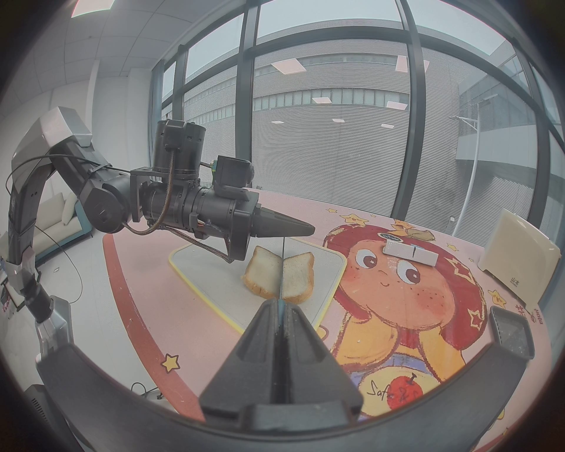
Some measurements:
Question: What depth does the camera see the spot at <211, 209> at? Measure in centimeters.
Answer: Close to 15.3 centimeters.

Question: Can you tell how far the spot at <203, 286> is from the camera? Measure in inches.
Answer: Approximately 7.3 inches.

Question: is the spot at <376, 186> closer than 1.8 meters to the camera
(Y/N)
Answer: Y

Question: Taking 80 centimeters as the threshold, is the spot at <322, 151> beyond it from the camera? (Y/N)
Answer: Y

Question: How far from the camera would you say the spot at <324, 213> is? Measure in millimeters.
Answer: It's roughly 449 millimeters from the lens.

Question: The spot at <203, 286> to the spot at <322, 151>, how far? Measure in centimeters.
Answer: ~129.7 centimeters

